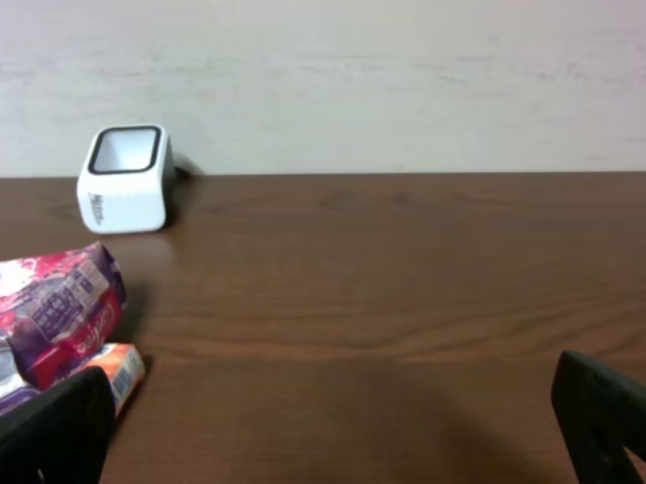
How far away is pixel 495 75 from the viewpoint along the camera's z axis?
1.818 ft

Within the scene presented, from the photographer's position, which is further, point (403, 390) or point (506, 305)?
point (506, 305)

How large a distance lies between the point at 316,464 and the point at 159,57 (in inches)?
19.85

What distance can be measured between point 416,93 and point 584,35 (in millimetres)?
212

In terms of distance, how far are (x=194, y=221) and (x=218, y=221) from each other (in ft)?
0.094

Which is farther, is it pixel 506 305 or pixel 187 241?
pixel 187 241

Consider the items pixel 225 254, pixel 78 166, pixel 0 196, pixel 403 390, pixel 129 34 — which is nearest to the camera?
pixel 403 390

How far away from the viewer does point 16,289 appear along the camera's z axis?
0.272 metres

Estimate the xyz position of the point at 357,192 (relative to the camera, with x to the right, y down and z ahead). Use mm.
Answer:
(45, -64, 567)

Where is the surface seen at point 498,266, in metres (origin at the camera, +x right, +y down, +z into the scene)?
(0.169, 0.024, 0.419)

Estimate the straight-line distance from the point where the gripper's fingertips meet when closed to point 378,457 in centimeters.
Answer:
18.9

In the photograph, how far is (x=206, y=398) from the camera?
0.295m

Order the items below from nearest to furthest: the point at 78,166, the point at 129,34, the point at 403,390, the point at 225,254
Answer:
the point at 403,390, the point at 225,254, the point at 129,34, the point at 78,166

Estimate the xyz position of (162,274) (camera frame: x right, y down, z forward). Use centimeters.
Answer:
(-15.4, 3.2, 41.8)

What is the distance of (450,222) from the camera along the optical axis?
1.628ft

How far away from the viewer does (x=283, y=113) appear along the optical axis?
0.579 meters

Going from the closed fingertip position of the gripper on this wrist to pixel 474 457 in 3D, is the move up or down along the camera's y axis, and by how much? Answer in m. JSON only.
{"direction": "down", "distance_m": 0.092}

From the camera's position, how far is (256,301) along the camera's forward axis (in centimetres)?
38.1

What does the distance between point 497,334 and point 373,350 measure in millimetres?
100

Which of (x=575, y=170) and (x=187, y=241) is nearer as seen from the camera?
(x=187, y=241)

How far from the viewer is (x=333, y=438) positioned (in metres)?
0.268

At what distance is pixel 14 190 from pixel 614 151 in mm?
831

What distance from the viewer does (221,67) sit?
54.9cm

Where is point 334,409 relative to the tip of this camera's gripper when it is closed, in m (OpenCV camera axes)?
(0.008, 0.075, 0.191)

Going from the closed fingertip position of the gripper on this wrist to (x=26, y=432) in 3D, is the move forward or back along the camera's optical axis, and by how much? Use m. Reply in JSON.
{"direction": "back", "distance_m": 0.026}

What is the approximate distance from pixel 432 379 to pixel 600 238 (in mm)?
287

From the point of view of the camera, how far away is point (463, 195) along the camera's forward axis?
555 millimetres
